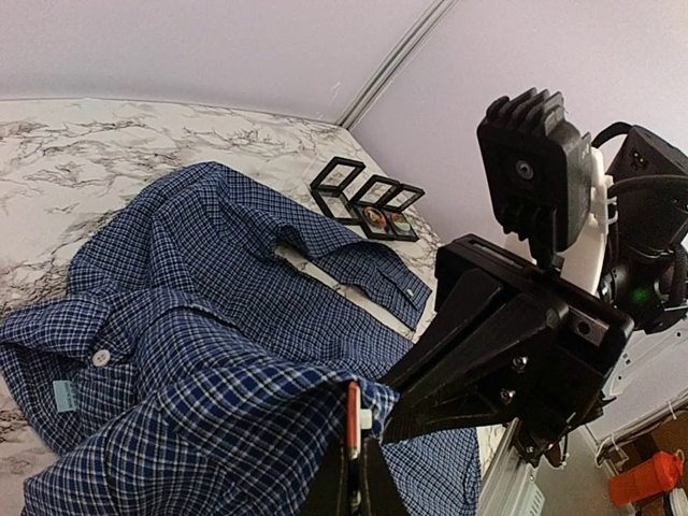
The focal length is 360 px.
moving the gripper right: does that increase its distance from the garment seen at (137, 333)? Yes.
To line the gripper up with the white button seen at (101, 357) along the image's horizontal axis, should it move left or right? Left.
